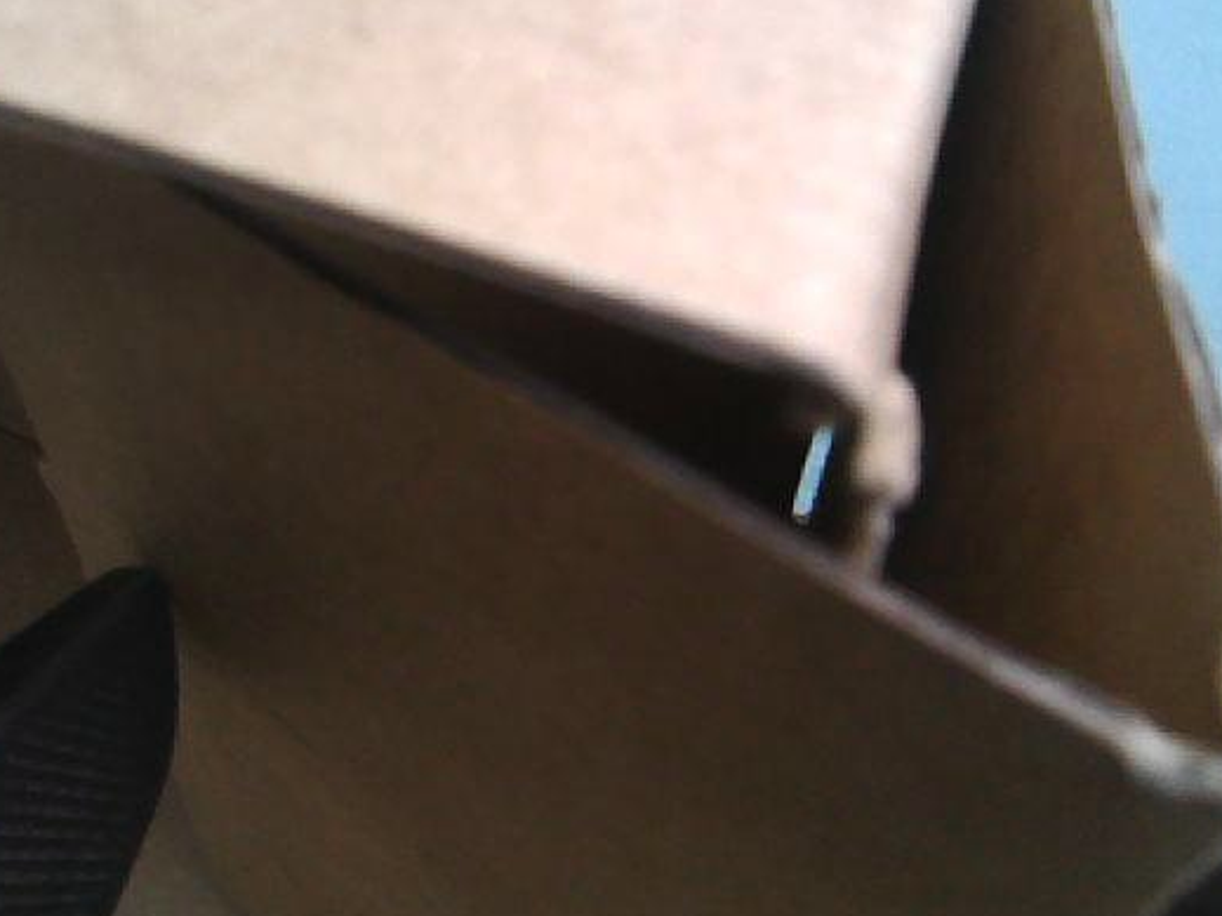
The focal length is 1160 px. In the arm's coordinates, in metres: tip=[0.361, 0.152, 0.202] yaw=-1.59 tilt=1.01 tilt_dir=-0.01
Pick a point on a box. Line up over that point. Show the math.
Box: pixel (702, 545)
Spot straight below the gripper: (535, 912)
Gap right in the picture ≈ 0.008 m
Gap up in the picture ≈ -0.017 m (measured in the arm's xy plane; from this camera angle, the point appears above the landing spot)
Picture right, in the arm's axes = (cos(yaw), sin(yaw)) = (cos(-1.59), sin(-1.59)) = (-0.019, -1.000)
Picture up, in the arm's axes = (-sin(yaw), cos(yaw)) = (1.000, -0.019)
Move = gap right · picture right + gap up · picture up = 0.008 · (-0.019, -1.000) + (-0.017) · (1.000, -0.019) = (-0.017, -0.008) m
New position = tip + move = (0.361, 0.152) + (-0.017, -0.008) = (0.344, 0.144) m
Length of the move = √((-0.017)² + (-0.008)²) = 0.019 m
Lined up before the move (within 0.02 m)? 0.019 < 0.02, so yes
